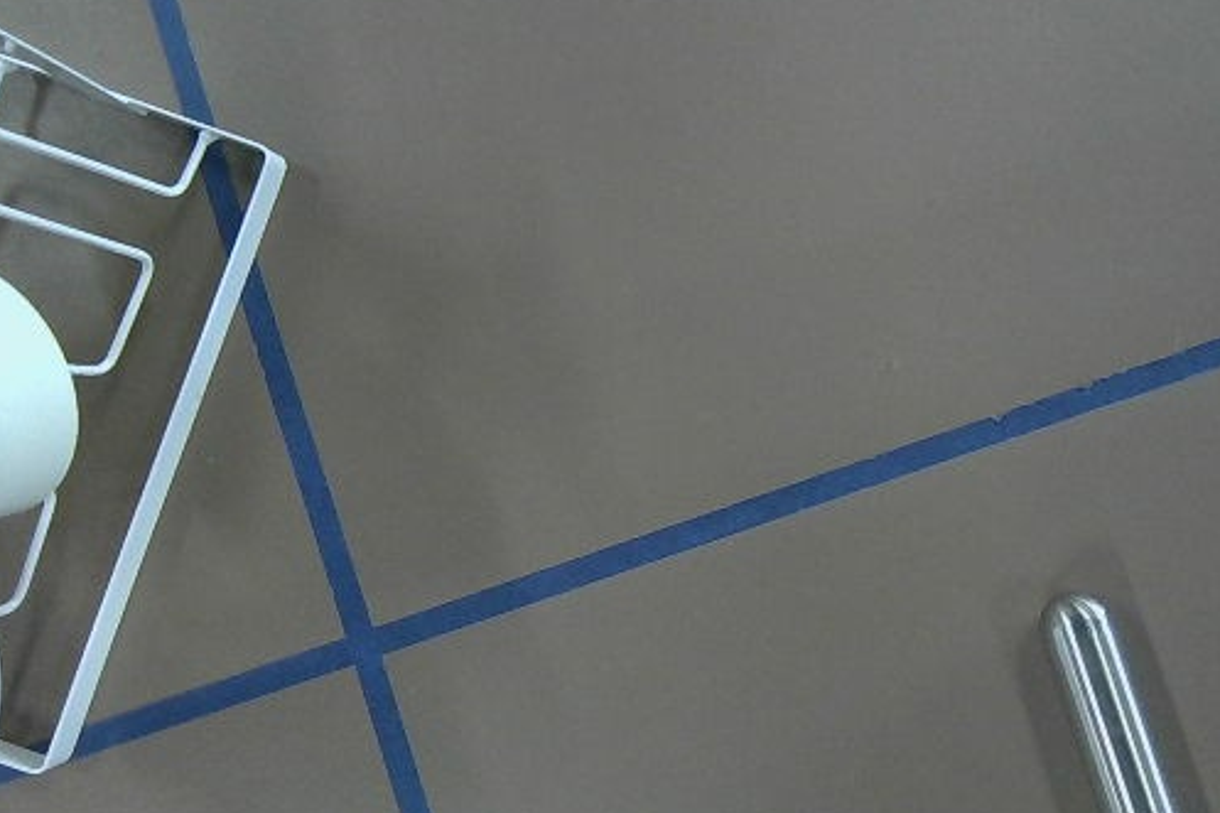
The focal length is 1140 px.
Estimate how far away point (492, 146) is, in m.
0.407
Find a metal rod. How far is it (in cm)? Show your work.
Pixel: (1130, 782)
Opposite edges: (1097, 796), (1162, 774)
Apparent size = √((1162 − 1097)² + (796 − 774)²) = 69 px
Real size ≈ 2.3 cm
Distance = focal length × real size / apparent size = 1140 × 2.3 / 69 = 38.0 cm
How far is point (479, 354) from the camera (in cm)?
40.2
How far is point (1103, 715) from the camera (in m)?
0.377
